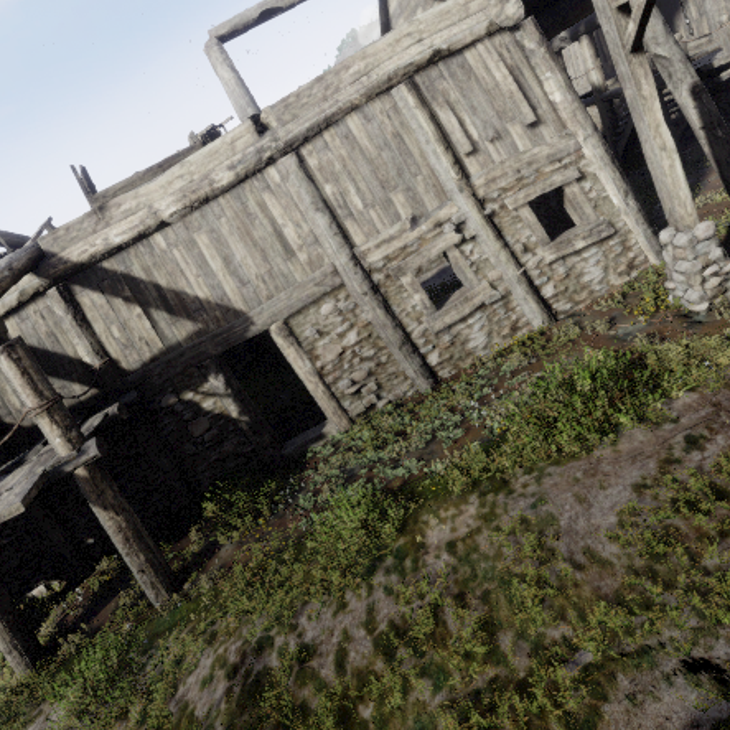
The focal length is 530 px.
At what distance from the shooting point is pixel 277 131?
28.9ft

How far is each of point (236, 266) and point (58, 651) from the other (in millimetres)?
6577

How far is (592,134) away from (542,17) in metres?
3.89

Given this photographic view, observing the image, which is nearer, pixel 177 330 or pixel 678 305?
pixel 678 305

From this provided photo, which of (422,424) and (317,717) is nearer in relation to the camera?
(317,717)

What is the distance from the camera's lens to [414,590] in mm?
5975

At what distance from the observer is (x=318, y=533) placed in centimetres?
796

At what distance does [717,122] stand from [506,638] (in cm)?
953

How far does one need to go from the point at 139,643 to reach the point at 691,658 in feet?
21.7

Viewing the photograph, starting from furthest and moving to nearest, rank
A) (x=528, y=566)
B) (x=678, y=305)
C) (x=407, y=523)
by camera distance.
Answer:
(x=678, y=305), (x=407, y=523), (x=528, y=566)

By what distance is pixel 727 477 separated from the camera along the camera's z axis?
5455mm

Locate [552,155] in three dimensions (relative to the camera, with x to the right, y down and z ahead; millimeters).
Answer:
(3364, -3805, 9330)

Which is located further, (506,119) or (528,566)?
(506,119)

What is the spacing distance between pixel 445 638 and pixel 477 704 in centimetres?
71

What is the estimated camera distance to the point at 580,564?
539 centimetres

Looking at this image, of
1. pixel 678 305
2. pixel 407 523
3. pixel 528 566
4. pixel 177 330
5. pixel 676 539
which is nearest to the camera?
pixel 676 539

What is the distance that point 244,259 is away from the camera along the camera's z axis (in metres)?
9.28

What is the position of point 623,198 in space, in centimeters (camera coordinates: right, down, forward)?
(470, -309, 963)

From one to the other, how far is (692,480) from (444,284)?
40.1 ft

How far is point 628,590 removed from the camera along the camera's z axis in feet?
16.3

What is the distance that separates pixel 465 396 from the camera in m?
8.98

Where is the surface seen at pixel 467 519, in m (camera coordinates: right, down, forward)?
(1.18, 1.77, 6.51)

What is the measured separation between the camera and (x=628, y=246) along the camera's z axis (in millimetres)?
9954
